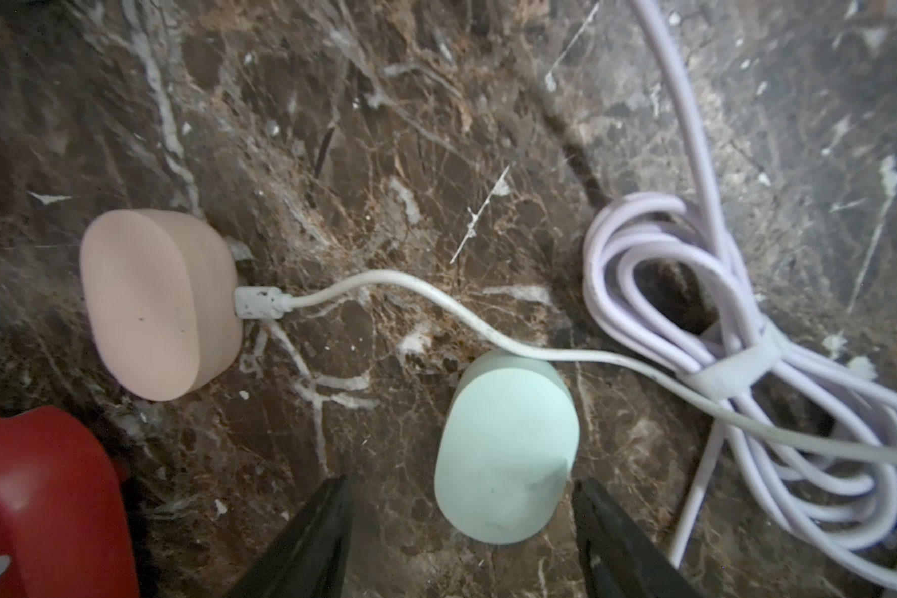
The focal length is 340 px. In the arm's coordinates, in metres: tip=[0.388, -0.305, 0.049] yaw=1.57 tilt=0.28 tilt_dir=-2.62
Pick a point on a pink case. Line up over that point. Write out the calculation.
Pink case: at (158, 305)
Spot straight below the gripper: (465, 469)
Error right in the picture ≈ -0.096 m
Error up in the picture ≈ 0.047 m
Picture right, in the arm's axes = (cos(yaw), sin(yaw)) = (cos(1.57), sin(1.57)) = (0.001, 1.000)
Picture up, in the arm's axes = (-sin(yaw), cos(yaw)) = (-1.000, 0.001)
Move = error right × picture right + error up × picture up = -0.096 × (0.001, 1.000) + 0.047 × (-1.000, 0.001) = (-0.047, -0.096) m
Goal = tip + move = (0.388, -0.305) + (-0.047, -0.096) = (0.341, -0.401) m
Distance to move = √((-0.047)² + (-0.096)²) = 0.107 m
Lined up already (within 0.02 m)? 0.107 ≥ 0.02, so no
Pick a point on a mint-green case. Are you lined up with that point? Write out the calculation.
Mint-green case: at (504, 444)
Spot straight below the gripper: (465, 469)
Error right in the picture ≈ 0.012 m
Error up in the picture ≈ 0.009 m
Picture right, in the arm's axes = (cos(yaw), sin(yaw)) = (cos(1.57), sin(1.57)) = (0.001, 1.000)
Picture up, in the arm's axes = (-sin(yaw), cos(yaw)) = (-1.000, 0.001)
Move = error right × picture right + error up × picture up = 0.012 × (0.001, 1.000) + 0.009 × (-1.000, 0.001) = (-0.009, 0.012) m
Goal = tip + move = (0.388, -0.305) + (-0.009, 0.012) = (0.379, -0.293) m
Distance to move = √((-0.009)² + 0.012²) = 0.015 m
Lined up (within 0.02 m)? 0.015 < 0.02, so yes
